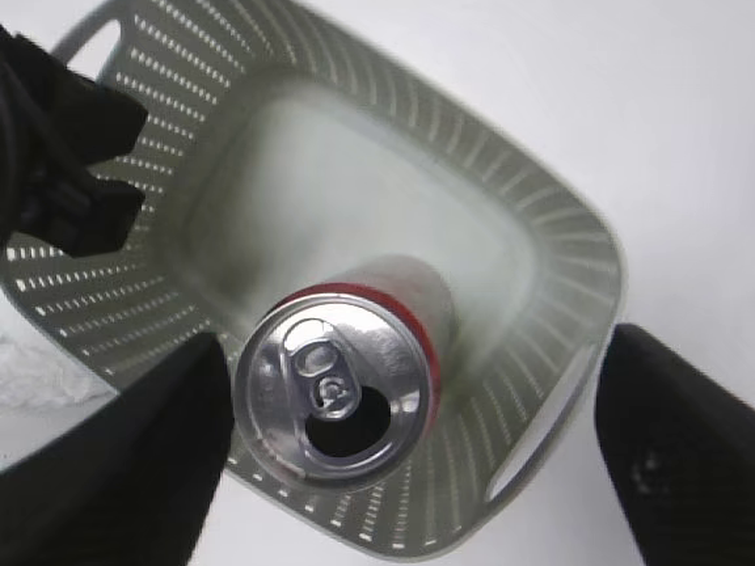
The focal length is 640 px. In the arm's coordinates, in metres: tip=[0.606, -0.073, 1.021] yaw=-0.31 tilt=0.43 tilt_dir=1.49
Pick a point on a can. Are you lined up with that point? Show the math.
Can: at (342, 391)
Spot straight below the gripper: (431, 343)
Offset right in the image ≈ -0.022 m
Offset up in the image ≈ -0.012 m
Image right, in the arm's axes = (cos(yaw), sin(yaw)) = (cos(-0.31), sin(-0.31)) = (0.952, -0.305)
Image up, in the arm's axes = (-sin(yaw), cos(yaw)) = (0.305, 0.952)
Move = offset right × image right + offset up × image up = -0.022 × (0.952, -0.305) + (-0.012) × (0.305, 0.952) = (-0.025, -0.005) m
New position = tip + move = (0.606, -0.073) + (-0.025, -0.005) = (0.581, -0.078) m
Distance to move = √((-0.025)² + (-0.005)²) = 0.025 m
Lined up (within 0.02 m)? 0.025 ≥ 0.02, so no
